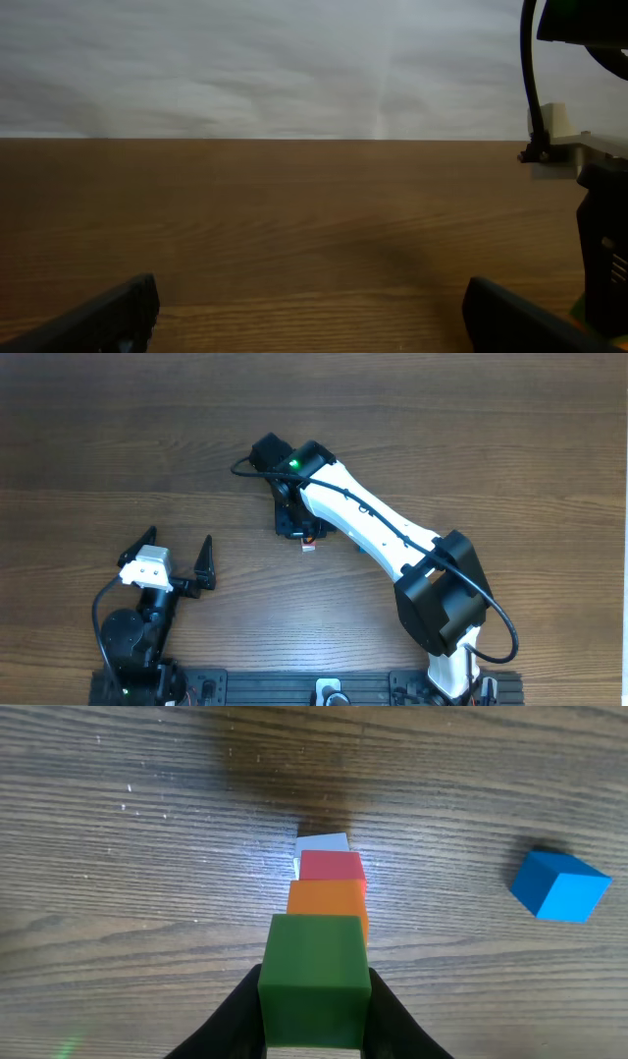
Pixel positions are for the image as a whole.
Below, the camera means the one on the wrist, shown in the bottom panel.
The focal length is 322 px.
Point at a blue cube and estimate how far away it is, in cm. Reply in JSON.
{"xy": [559, 885], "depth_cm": 15.1}
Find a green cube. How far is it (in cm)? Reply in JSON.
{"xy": [314, 970], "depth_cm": 8.0}
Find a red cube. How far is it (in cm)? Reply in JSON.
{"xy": [331, 864], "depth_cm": 13.0}
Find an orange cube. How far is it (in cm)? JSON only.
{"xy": [328, 897], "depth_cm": 11.3}
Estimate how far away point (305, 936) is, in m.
0.09
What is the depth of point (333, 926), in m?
0.09
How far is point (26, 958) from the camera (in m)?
0.21
